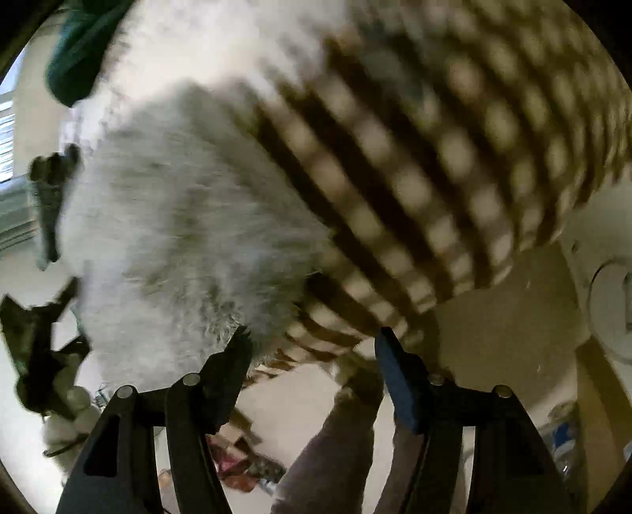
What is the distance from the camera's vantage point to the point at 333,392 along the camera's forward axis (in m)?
0.70

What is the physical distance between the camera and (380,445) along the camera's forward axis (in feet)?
1.97

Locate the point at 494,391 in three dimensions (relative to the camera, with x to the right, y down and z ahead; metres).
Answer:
(0.067, 0.047, 0.062)

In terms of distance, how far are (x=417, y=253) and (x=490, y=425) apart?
0.329 ft

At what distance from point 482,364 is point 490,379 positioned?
0.07m

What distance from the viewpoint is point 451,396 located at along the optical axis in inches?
2.55

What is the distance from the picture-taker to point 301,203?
0.439 ft

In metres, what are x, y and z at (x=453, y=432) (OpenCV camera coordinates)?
(0.040, 0.048, 0.048)

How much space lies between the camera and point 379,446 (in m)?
0.60

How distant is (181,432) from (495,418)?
98 millimetres

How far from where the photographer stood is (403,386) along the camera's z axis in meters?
0.08

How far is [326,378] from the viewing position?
2.280ft

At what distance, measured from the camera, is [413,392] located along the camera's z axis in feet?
0.23

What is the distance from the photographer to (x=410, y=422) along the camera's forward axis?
0.210 feet

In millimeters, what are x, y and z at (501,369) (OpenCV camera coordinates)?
(494, 274, 449)
